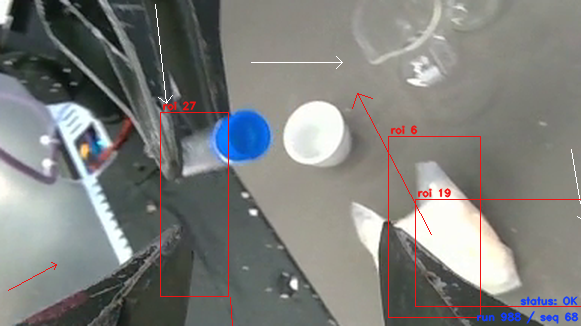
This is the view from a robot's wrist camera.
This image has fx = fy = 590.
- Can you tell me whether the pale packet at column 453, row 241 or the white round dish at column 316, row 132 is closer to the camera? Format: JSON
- {"value": "pale packet"}
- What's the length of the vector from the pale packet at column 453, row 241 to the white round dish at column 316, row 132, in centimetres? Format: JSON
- {"value_cm": 12.9}
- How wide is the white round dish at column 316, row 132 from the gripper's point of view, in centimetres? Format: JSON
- {"value_cm": 5.0}
